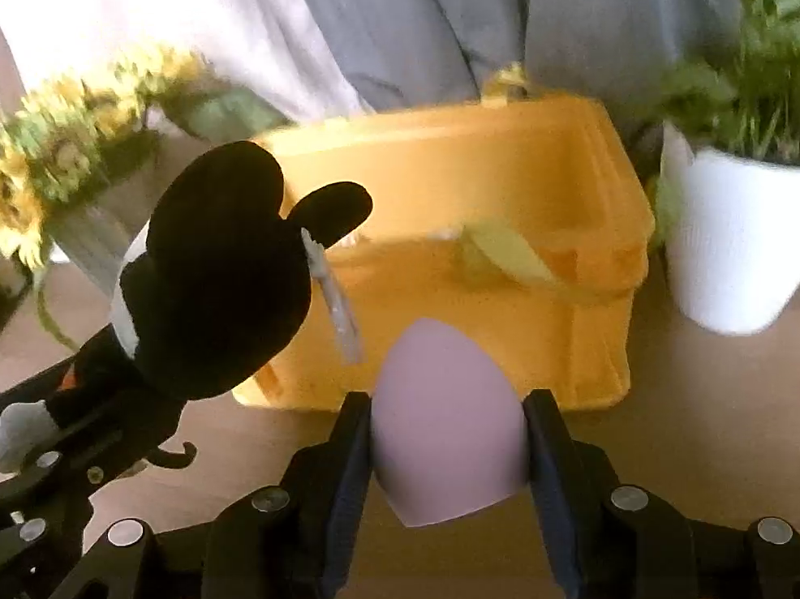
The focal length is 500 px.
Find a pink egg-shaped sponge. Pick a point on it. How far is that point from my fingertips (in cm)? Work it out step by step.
Where the fingertips would meet: pixel (450, 410), depth ~ 12.9 cm
Pink egg-shaped sponge: pixel (448, 437), depth ~ 9.7 cm
Ahead = object depth - fingertip depth = 9.7 - 12.9 = -3.2 cm
Right of the fingertips ~ -0.1 cm
Down from the fingertips ~ -0.3 cm
Distance = sqrt(ahead**2 + right**2 + down**2) = sqrt((-3.2)**2 + (-0.1)**2 + (-0.3)**2) = 3.2 cm
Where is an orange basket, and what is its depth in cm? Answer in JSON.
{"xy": [520, 169], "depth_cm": 39.5}
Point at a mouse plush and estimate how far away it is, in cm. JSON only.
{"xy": [220, 283], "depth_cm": 10.9}
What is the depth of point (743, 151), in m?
0.26
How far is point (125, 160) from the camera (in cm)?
35.2
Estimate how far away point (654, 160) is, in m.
0.44
